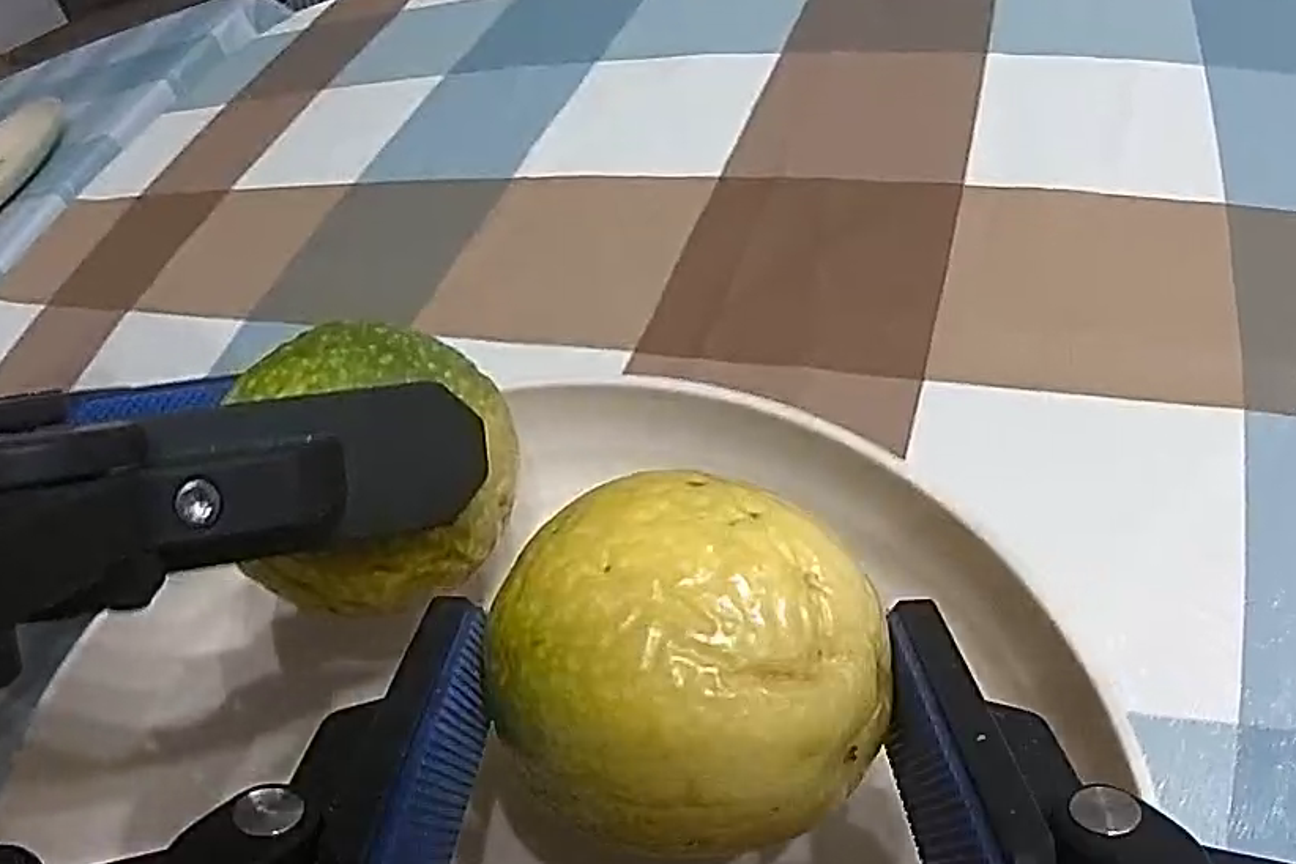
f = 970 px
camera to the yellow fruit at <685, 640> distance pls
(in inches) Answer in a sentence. Relative to the camera, the yellow fruit at <685, 640> sits at a depth of 3.9 inches.
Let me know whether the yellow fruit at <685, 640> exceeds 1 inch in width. Yes.
